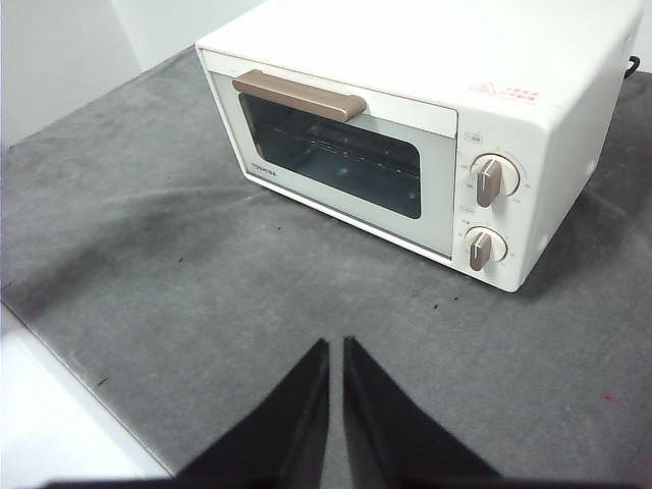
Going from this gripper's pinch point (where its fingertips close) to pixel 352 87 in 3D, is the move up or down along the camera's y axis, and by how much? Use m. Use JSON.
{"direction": "up", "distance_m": 0.156}

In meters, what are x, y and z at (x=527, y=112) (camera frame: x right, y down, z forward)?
(0.125, -0.085, 0.300)

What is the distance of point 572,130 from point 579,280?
0.176 metres

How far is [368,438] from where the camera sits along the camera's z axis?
82mm

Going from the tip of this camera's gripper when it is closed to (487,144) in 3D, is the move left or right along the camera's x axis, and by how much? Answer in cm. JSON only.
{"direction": "right", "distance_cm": 10.7}

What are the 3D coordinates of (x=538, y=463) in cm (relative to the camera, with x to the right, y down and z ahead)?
(15.2, 16.5, 34.5)

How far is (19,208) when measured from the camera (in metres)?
0.658

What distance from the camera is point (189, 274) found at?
526 mm

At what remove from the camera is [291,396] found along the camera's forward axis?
8.9 centimetres

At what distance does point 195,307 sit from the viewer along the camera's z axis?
49.3 cm

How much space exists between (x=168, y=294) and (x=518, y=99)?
1.300ft

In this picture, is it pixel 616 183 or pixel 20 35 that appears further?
pixel 20 35

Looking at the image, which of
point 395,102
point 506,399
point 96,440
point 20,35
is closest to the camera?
point 395,102

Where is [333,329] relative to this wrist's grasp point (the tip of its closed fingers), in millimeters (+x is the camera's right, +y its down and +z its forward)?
(-2, 55, 327)

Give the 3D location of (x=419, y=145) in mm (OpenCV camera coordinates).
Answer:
(68, -79, 370)

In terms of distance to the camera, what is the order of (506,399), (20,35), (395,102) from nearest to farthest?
(395,102) → (506,399) → (20,35)

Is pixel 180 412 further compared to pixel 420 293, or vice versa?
pixel 420 293

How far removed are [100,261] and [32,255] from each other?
0.101m

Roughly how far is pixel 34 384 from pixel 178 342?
0.145 metres

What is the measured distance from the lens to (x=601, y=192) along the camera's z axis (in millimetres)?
523

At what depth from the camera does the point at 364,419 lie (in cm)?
8.4

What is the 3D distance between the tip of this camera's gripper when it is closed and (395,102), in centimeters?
27.5

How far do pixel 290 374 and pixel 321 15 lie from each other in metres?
0.447

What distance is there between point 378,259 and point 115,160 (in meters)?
0.460

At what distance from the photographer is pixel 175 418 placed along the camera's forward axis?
0.409 m

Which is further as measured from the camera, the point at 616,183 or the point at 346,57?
the point at 616,183

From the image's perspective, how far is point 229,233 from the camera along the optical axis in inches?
22.15
